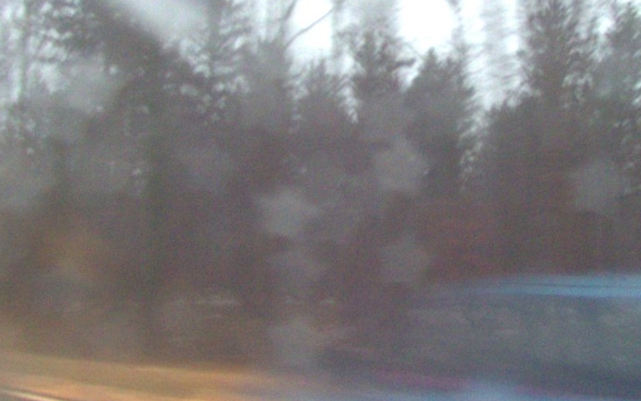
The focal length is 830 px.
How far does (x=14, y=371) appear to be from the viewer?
12.5m

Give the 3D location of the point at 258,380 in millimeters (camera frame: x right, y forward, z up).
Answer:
(-1135, 15625, -3313)

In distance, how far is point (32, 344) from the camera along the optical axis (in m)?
19.5

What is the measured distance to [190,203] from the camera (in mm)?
20206

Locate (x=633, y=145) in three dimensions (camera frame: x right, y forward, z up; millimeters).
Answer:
(5464, 14324, 937)

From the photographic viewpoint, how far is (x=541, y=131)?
64.5 feet

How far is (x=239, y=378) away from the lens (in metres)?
15.6

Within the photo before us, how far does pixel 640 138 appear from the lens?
13763 mm

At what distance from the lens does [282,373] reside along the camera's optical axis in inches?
582

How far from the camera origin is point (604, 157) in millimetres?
15094

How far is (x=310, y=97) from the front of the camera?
61.5 feet

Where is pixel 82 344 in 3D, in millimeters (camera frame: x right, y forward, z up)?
(-5335, 18811, -3171)
